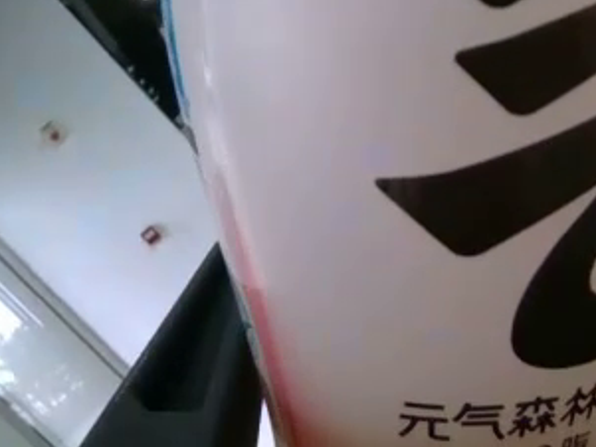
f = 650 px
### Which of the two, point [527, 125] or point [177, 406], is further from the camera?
point [177, 406]

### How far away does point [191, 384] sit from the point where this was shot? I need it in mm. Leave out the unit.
90

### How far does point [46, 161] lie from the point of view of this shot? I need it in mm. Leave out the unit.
3841

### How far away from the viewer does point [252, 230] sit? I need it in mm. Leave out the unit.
67

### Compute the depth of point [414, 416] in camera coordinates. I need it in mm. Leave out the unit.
71

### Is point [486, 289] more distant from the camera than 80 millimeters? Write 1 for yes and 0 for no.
0

